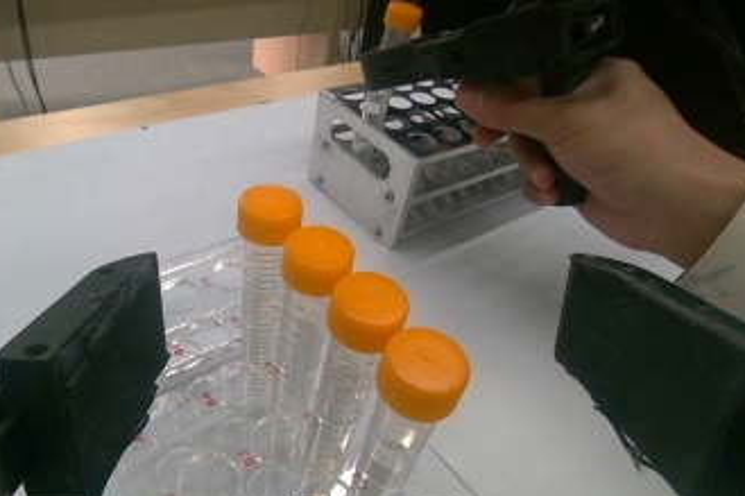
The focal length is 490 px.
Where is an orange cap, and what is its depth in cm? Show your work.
Location: (268, 204)
Edges: (238, 216), (300, 216)
Apparent size = 300 - 238 = 62 px
Actual size ≈ 1.9 cm
Distance = focal length * actual size / apparent size = 490 * 1.9 / 62 = 15.0 cm
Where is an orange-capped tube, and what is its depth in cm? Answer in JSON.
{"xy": [424, 363], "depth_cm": 11.5}
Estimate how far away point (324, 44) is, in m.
1.799
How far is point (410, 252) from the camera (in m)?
0.342
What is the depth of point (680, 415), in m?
0.070
